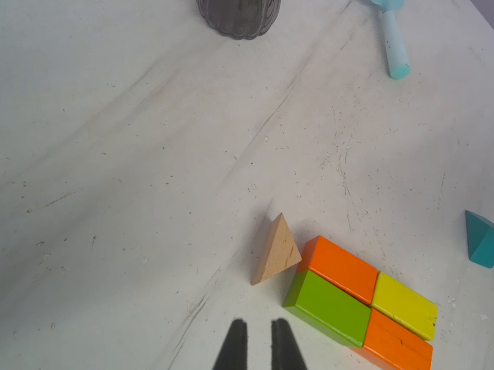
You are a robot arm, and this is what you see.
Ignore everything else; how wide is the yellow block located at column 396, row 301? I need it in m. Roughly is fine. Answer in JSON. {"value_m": 0.03}
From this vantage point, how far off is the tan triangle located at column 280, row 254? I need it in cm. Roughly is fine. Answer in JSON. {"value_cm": 24}
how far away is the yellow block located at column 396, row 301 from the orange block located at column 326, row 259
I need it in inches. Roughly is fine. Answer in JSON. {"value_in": 3}
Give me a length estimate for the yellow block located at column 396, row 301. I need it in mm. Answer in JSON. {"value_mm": 60}
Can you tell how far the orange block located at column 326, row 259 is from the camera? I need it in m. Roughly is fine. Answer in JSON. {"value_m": 0.25}
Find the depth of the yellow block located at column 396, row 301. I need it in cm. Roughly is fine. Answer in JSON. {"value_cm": 25}
